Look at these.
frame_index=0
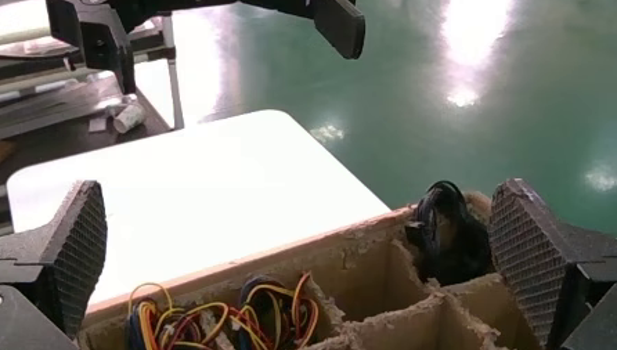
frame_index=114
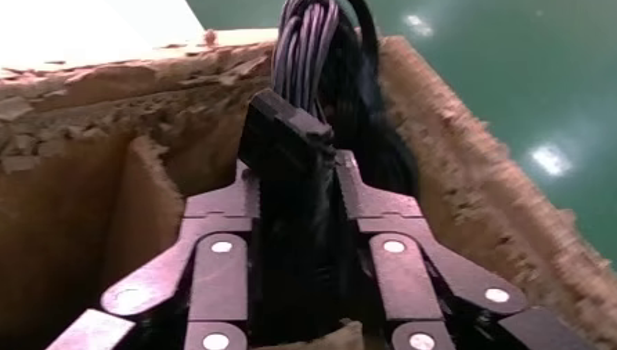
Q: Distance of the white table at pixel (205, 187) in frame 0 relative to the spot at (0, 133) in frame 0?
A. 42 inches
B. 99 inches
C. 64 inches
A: A.
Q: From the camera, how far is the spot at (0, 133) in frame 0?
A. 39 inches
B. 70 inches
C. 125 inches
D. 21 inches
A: B.
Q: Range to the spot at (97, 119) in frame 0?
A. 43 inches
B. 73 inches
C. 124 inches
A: B.
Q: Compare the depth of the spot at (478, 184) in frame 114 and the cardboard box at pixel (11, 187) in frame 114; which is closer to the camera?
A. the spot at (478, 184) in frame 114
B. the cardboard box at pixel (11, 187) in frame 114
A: B.
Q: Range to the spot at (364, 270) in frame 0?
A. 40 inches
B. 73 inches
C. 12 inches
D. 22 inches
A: D.
